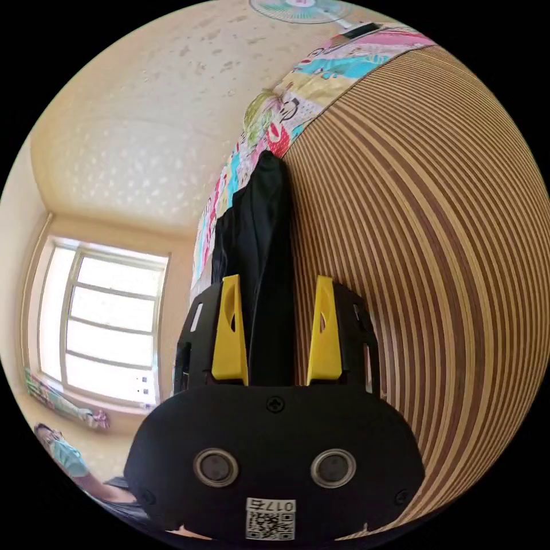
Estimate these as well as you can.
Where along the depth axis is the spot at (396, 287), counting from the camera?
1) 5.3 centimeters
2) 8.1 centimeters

2

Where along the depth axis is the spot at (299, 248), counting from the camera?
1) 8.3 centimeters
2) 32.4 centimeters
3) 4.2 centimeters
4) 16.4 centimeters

4

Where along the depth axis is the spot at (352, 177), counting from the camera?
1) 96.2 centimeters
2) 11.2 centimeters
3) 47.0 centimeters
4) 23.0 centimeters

2

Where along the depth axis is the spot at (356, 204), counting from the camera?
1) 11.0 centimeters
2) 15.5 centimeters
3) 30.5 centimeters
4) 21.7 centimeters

1

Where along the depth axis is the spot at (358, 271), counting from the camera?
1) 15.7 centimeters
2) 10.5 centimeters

2

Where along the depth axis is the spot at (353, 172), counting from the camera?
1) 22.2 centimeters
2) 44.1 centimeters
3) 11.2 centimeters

3

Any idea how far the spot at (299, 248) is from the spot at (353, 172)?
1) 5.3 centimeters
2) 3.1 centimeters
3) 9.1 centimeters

3

